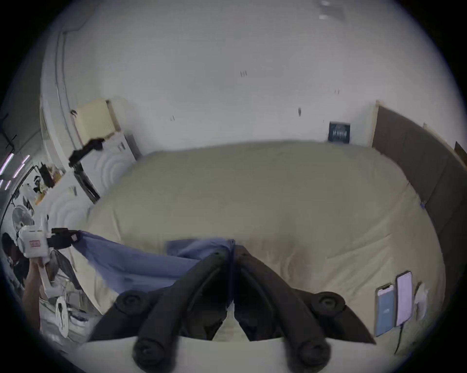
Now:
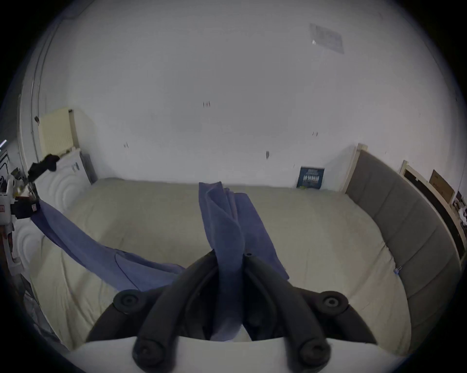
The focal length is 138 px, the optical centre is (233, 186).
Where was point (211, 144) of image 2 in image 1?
[251, 106]
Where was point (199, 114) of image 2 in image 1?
[238, 83]
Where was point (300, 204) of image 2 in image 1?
[332, 150]
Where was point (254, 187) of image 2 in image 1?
[291, 140]
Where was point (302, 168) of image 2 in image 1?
[331, 124]
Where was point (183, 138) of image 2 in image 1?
[226, 103]
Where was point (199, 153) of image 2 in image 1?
[241, 115]
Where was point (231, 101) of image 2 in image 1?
[263, 70]
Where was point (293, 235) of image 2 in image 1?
[328, 167]
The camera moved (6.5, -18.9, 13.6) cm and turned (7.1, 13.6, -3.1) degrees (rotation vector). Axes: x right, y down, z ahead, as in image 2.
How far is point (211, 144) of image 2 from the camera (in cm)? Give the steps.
Match in image 1: (251, 106)
Lens distortion: too large to triangulate
Depth: about 75.0 cm
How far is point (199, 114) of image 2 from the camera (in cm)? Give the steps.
Match in image 1: (238, 83)
Lens distortion: too large to triangulate
Depth: about 66.5 cm
